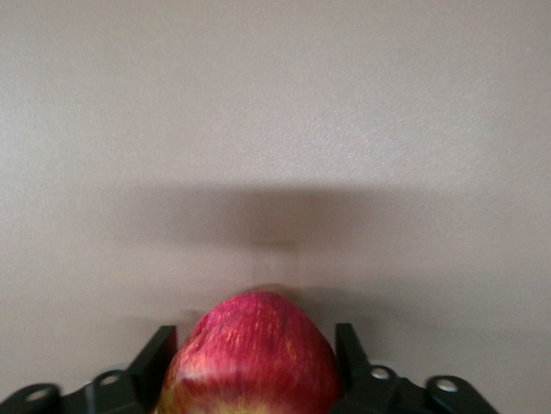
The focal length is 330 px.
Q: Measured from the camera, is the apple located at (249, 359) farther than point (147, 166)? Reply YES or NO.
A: NO.
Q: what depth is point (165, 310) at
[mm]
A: 170 mm.
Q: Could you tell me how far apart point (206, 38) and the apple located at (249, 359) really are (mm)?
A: 140 mm.
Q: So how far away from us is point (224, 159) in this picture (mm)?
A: 160 mm.
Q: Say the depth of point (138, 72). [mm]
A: 159 mm.
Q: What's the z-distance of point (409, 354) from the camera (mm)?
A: 163 mm.
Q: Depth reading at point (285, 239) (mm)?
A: 162 mm.
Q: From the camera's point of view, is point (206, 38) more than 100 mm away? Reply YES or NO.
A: YES.
